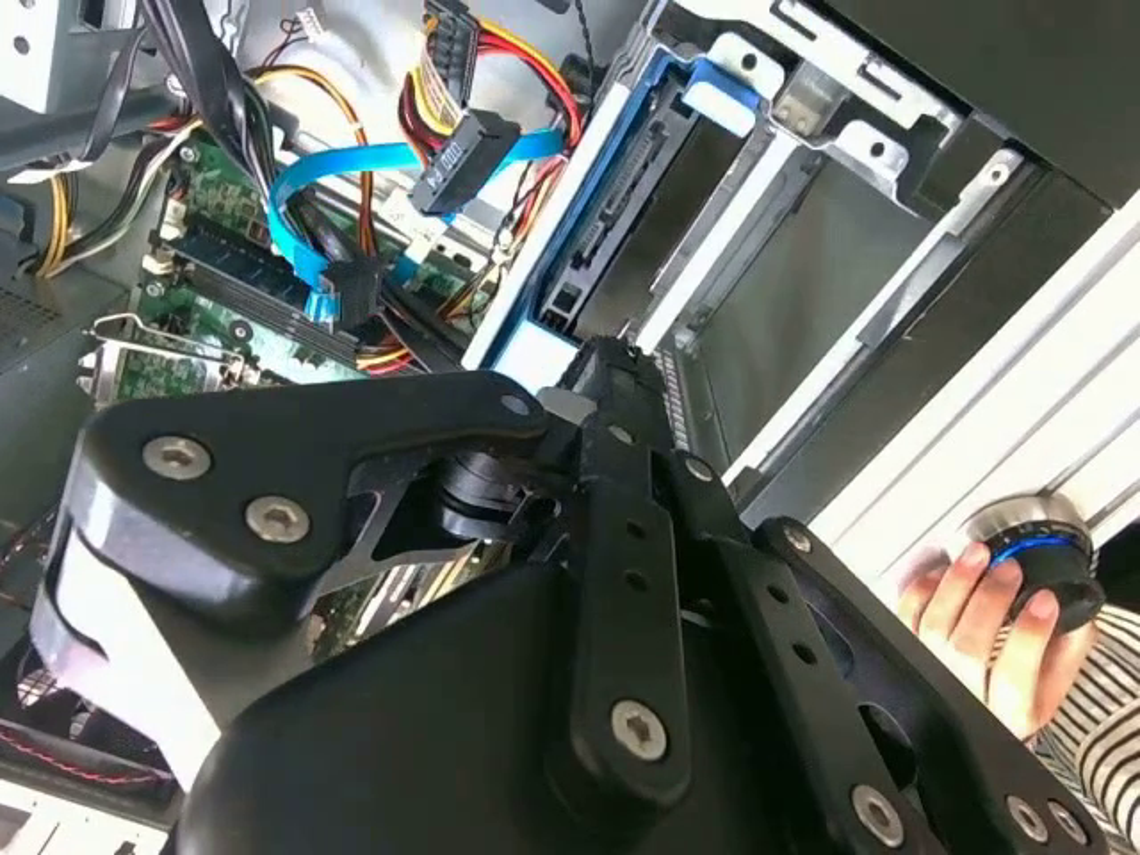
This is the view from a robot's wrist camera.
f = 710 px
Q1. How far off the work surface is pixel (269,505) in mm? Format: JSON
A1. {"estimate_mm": 273}

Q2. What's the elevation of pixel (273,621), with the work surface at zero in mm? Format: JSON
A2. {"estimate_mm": 282}

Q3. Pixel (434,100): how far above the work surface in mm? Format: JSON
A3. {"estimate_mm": 145}

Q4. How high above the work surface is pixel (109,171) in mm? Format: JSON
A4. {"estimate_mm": 0}

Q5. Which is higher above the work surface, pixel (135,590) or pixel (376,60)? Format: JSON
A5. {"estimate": "pixel (135,590)"}

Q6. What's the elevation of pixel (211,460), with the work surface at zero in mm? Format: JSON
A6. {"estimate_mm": 270}

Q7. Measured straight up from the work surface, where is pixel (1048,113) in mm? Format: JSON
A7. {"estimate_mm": 175}

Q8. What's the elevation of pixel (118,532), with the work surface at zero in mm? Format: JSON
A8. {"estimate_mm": 280}

